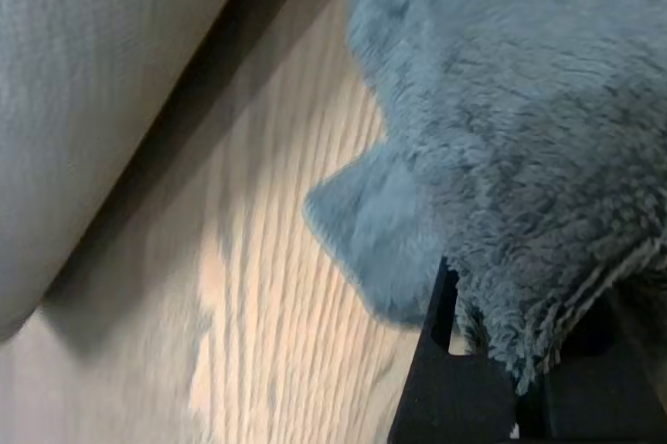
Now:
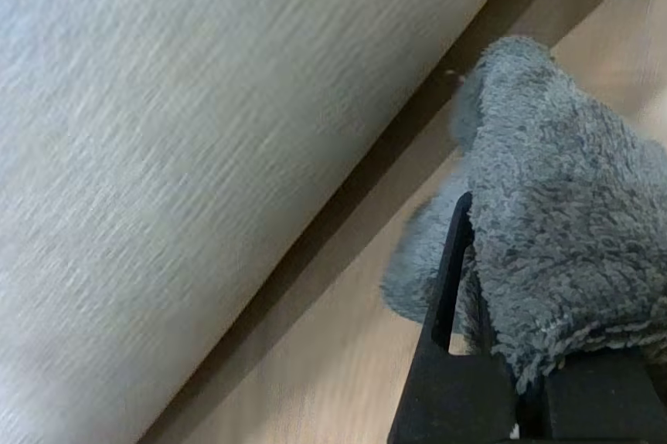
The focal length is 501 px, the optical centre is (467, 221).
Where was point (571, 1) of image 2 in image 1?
out of view
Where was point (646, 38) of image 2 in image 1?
out of view
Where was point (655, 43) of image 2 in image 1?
out of view
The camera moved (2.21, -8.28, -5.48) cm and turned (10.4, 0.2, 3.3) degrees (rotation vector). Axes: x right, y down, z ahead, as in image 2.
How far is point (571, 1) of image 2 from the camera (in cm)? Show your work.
Same point in image 1: out of view, so can't triangulate
Depth ≈ 17.2 cm
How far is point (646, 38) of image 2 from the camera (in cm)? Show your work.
Same point in image 1: out of view, so can't triangulate
Depth ≈ 16.0 cm
